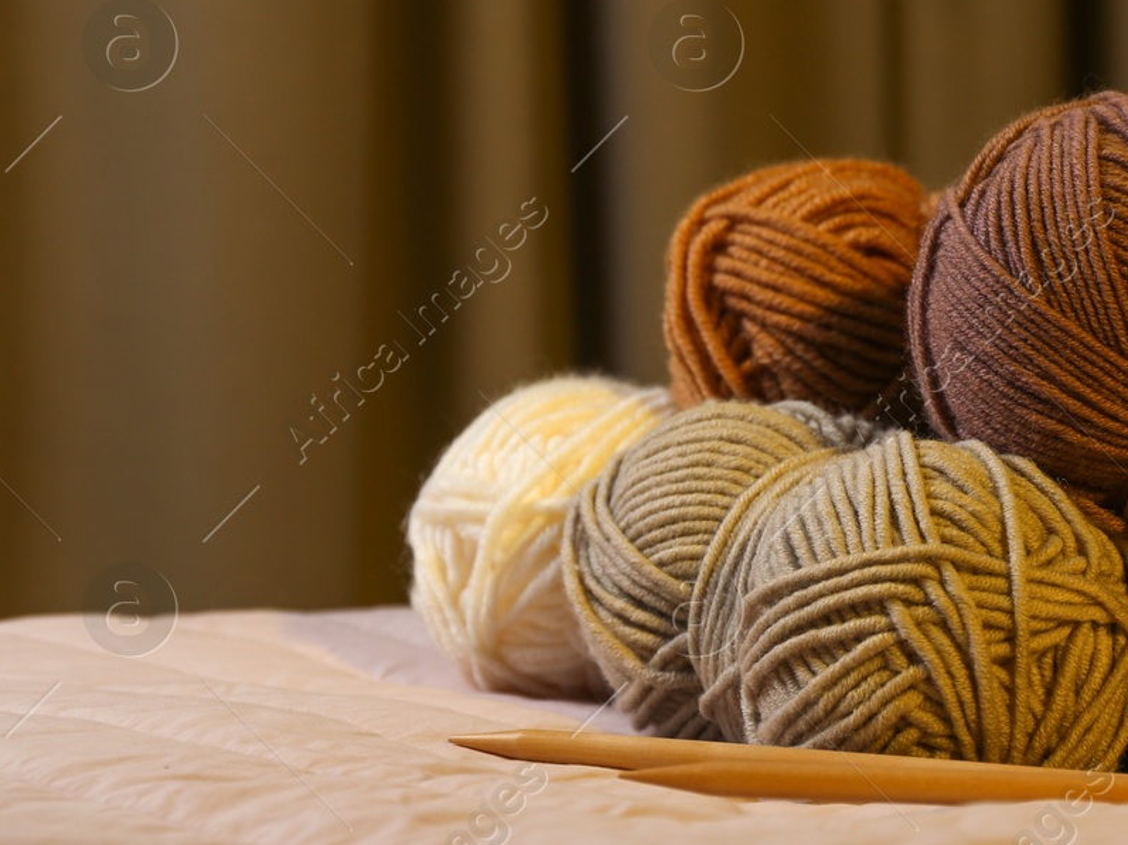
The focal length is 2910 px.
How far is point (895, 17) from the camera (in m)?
1.69
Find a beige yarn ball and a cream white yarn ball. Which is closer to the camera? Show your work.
Beige yarn ball: pixel (922, 610), depth: about 73.2 cm
Cream white yarn ball: pixel (518, 531), depth: about 85.0 cm
Comparison: 73.2 < 85.0
Closer to the camera: beige yarn ball
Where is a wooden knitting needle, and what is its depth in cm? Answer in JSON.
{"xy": [1104, 787], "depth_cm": 70.3}
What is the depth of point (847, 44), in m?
1.61
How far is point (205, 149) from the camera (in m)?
1.34
